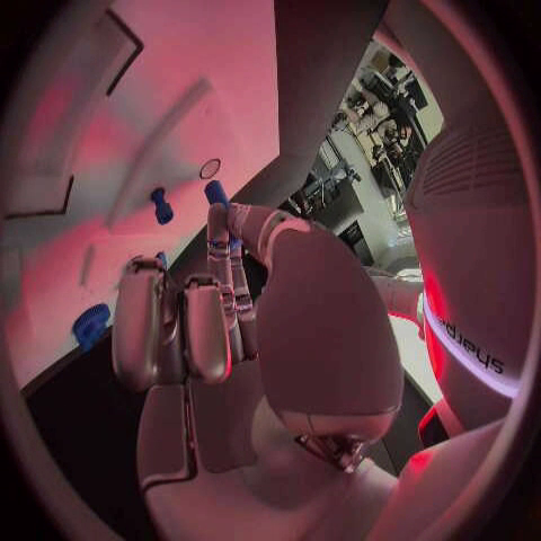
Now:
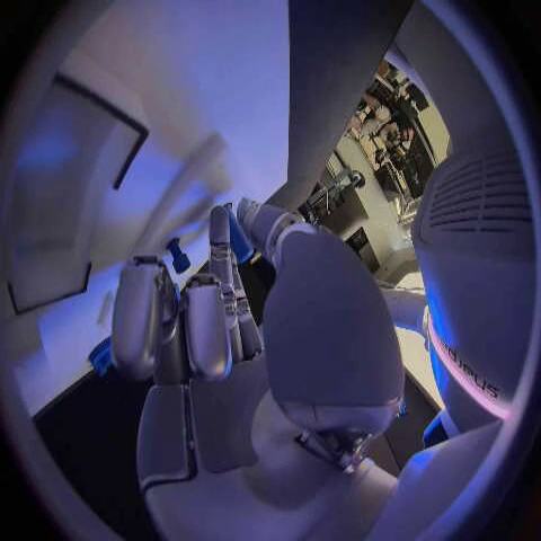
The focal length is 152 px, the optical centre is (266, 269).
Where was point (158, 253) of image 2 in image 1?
[143, 204]
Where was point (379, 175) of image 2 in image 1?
[376, 171]
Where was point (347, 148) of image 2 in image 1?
[344, 142]
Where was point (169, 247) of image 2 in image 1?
[153, 197]
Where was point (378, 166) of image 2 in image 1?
[375, 162]
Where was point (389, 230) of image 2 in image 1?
[384, 227]
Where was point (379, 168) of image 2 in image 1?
[376, 164]
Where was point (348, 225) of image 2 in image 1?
[343, 219]
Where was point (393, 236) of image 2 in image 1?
[389, 233]
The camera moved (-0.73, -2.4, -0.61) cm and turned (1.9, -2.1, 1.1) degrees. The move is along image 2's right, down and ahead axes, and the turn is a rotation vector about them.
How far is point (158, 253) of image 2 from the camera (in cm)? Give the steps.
In image 1: (143, 204)
Lens distortion: too large to triangulate
Estimated depth ≈ 9.8 cm
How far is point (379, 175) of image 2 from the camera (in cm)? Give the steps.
In image 1: (376, 171)
Lens distortion: too large to triangulate
Estimated depth ≈ 201.8 cm
